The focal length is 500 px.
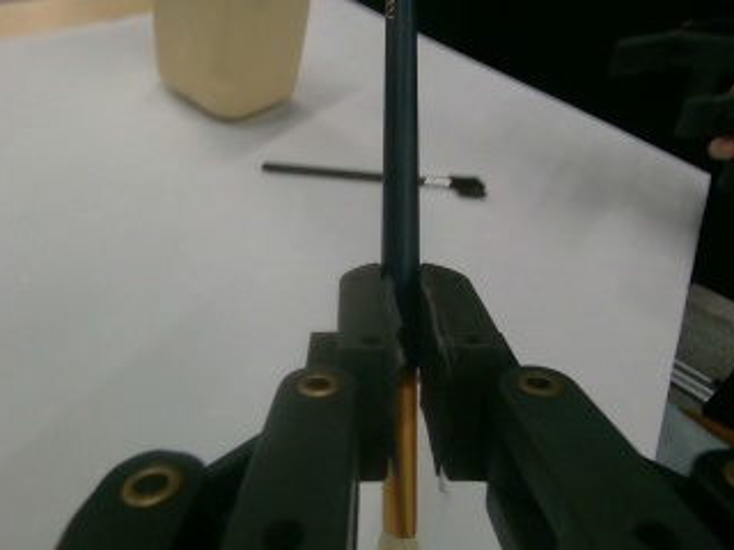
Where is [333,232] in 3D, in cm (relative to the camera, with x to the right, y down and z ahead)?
(-2.0, -2.5, 29.6)

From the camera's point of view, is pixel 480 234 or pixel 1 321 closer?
pixel 1 321

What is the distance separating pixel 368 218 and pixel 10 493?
0.222 meters

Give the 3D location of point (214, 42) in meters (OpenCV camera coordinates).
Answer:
(-0.094, -0.143, 0.301)

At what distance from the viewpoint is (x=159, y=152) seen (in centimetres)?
30.4

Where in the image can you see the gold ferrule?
(400, 459)

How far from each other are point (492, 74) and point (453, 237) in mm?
301

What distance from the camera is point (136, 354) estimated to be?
0.687ft

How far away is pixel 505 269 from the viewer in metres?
0.315

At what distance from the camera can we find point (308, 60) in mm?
449

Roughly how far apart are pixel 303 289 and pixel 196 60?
0.573 ft

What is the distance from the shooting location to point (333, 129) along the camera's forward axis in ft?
1.236

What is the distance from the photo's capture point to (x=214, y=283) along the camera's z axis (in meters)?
0.247

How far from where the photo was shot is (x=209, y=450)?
0.190m

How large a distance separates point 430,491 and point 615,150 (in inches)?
16.38

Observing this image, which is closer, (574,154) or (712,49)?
(712,49)

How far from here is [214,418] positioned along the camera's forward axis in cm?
19.9

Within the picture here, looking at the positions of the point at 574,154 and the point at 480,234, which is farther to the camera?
the point at 574,154
